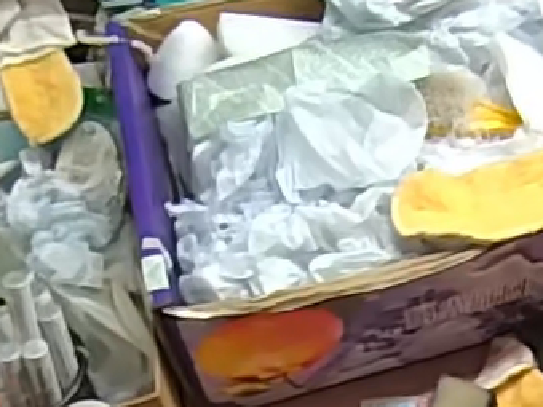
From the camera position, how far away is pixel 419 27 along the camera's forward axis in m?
0.721

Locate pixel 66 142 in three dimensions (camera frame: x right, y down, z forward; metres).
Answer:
(-0.159, -0.047, 0.792)

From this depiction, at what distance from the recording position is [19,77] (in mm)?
802

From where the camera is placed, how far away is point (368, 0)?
2.283 ft

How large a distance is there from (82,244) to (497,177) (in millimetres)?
305

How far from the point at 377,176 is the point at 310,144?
0.182 ft

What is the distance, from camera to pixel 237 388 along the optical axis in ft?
2.219

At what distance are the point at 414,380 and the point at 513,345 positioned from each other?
0.080m

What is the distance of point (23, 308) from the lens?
0.597 metres

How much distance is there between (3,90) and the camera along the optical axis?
0.801 m

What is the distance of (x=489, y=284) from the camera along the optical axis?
648mm

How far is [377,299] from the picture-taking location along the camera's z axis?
635 millimetres

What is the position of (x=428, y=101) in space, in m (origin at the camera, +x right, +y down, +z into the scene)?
(0.114, -0.074, 0.684)

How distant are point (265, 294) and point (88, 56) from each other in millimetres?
310

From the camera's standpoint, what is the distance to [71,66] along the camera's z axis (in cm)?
79.2

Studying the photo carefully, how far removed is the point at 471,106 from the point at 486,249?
13.4 cm

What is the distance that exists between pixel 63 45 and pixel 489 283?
395mm

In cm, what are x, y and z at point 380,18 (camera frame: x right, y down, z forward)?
(8.0, -13.5, 69.6)
